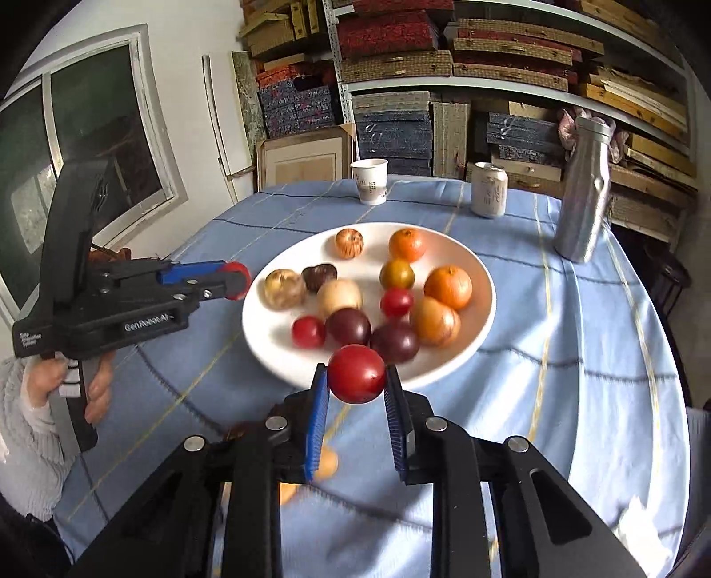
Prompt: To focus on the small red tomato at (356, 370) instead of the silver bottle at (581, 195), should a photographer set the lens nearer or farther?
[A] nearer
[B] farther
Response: [A]

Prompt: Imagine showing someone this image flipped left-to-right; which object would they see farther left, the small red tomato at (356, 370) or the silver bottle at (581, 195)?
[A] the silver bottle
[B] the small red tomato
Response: [A]

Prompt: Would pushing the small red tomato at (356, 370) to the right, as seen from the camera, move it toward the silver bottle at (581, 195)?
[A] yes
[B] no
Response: [A]

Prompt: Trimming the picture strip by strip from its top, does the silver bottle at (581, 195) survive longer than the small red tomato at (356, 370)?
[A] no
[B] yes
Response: [A]

